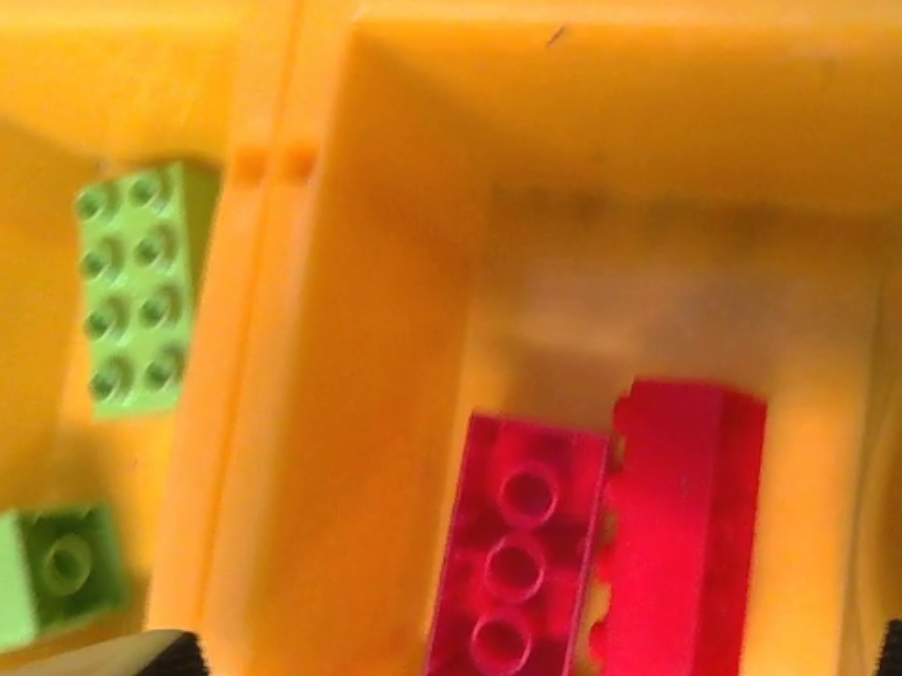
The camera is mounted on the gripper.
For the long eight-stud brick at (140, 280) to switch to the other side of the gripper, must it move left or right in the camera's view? Right.
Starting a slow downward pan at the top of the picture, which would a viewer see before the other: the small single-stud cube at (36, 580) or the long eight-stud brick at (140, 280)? The long eight-stud brick.
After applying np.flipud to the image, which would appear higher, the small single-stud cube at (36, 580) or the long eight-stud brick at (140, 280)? The small single-stud cube.
